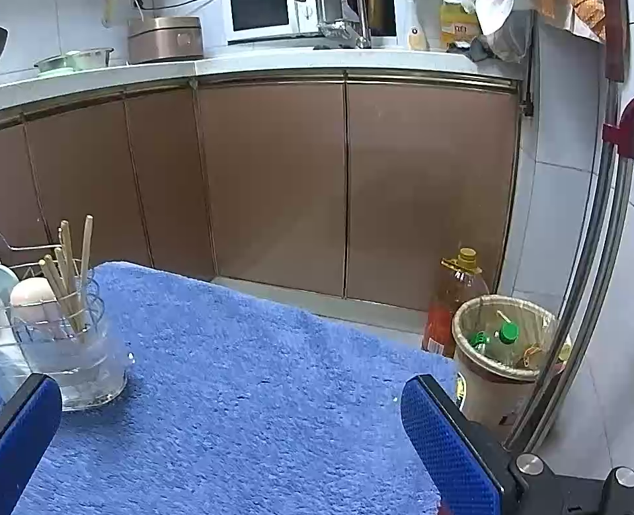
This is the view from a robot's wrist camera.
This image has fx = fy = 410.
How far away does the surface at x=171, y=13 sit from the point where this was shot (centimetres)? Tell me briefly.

Roughly 151.2 centimetres.

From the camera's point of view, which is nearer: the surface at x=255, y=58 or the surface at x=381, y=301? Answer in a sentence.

It looks like the surface at x=255, y=58 is nearer.

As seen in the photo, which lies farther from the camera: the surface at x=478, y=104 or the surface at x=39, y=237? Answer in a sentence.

The surface at x=478, y=104 is farther.

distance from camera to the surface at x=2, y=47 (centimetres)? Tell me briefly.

About 65.1 centimetres.

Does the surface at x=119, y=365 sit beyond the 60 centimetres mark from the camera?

No.

